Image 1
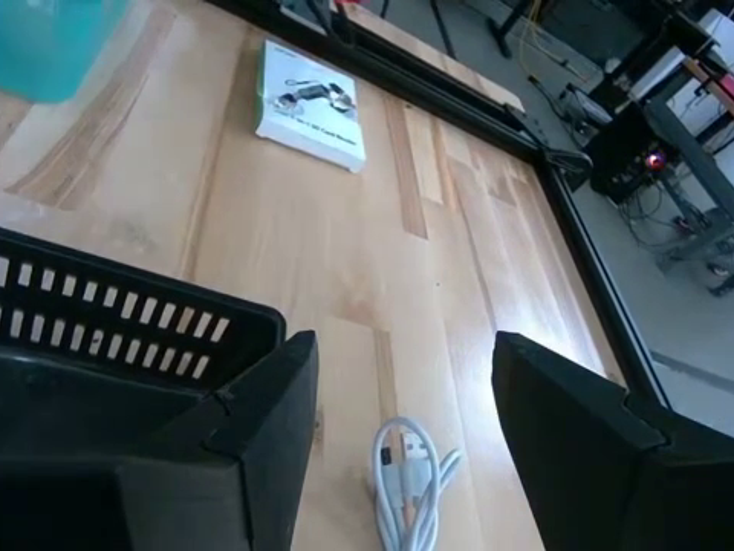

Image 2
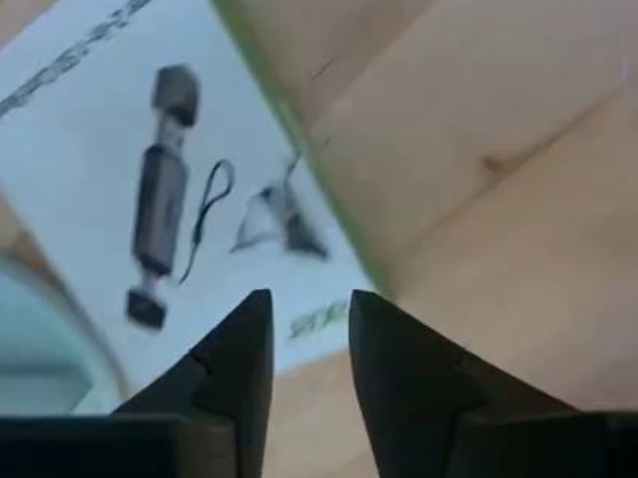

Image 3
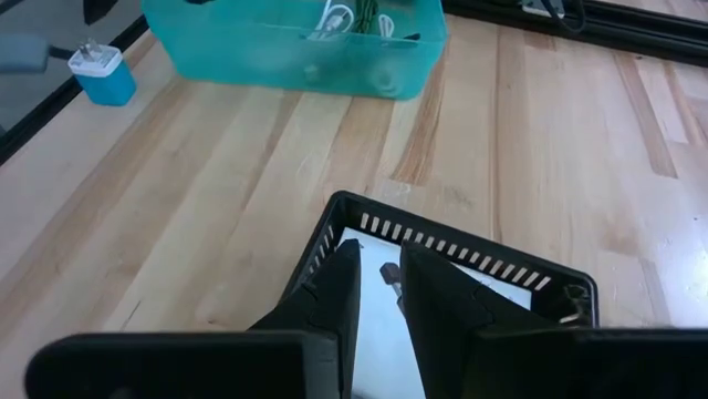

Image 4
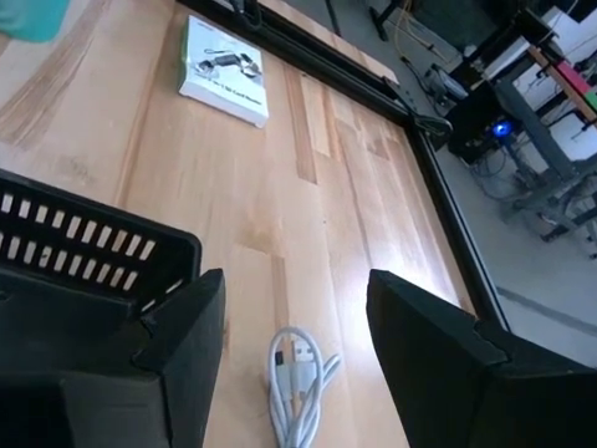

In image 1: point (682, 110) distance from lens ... 3.37 meters
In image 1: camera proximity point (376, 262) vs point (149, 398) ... Point (149, 398)
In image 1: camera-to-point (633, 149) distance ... 3.04 meters
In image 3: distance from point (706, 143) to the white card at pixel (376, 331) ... 0.39 meters
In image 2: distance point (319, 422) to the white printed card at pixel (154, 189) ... 0.09 meters
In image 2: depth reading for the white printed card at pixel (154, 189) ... 0.14 meters
